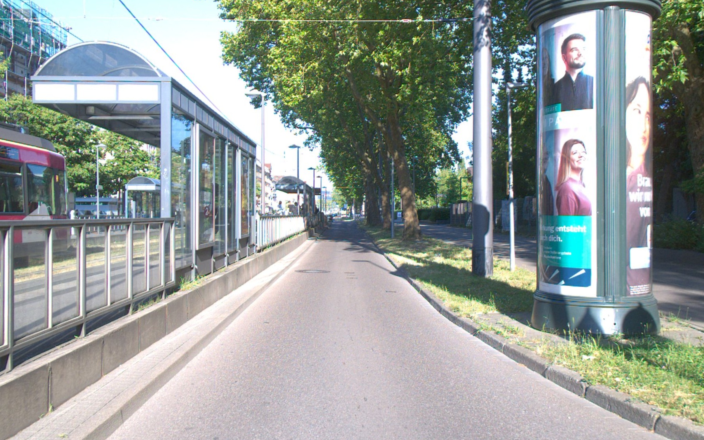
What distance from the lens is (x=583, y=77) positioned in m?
8.15

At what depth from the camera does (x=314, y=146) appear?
78012mm

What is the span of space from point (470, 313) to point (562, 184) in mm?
2491

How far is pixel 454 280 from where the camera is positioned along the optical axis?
1481cm

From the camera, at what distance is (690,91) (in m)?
16.8

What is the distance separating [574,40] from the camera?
8.16 m

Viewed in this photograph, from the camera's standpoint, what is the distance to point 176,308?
25.7ft

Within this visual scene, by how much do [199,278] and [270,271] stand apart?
6721 mm

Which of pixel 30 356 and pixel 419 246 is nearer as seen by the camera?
pixel 30 356

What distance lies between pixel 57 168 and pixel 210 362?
13.3 metres

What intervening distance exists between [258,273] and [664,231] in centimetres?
1077

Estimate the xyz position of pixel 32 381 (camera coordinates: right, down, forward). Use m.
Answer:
(-2.11, 1.02, 4.20)

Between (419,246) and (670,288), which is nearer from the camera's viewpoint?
(670,288)

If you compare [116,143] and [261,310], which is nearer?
[261,310]

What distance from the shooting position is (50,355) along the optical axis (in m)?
4.69

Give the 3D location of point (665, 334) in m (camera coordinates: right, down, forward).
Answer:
(3.41, 1.19, 6.95)

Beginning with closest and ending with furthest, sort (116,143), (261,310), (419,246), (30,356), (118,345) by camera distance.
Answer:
(30,356), (118,345), (261,310), (419,246), (116,143)

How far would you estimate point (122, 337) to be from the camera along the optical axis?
5.92 metres

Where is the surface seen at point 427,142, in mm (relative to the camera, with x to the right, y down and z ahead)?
(6472, -6350, 54783)

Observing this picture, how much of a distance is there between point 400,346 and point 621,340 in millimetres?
2496

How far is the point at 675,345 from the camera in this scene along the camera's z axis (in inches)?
263

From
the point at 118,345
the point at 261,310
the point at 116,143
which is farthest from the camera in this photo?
the point at 116,143

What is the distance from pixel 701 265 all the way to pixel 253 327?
11.5 m
